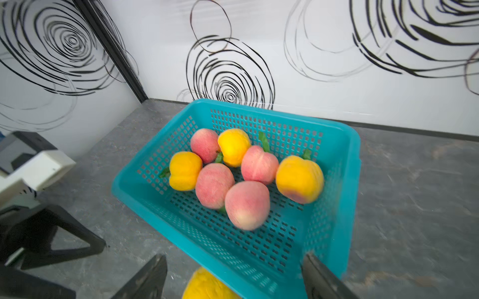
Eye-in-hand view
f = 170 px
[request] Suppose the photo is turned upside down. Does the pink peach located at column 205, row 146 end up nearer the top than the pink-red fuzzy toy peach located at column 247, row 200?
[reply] no
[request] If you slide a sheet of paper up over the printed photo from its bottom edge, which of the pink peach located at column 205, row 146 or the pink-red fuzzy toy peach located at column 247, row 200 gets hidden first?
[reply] the pink-red fuzzy toy peach
